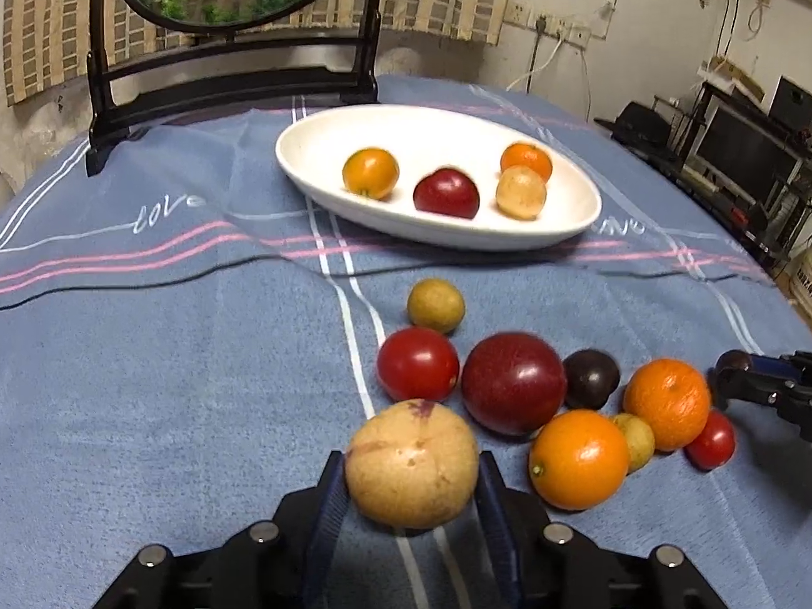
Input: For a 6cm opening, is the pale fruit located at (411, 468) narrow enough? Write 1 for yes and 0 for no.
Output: 1
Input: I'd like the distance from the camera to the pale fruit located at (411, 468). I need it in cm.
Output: 10.1cm
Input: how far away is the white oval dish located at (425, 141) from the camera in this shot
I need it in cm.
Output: 33.1cm
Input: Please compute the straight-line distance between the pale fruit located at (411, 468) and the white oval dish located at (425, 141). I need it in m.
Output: 0.335m
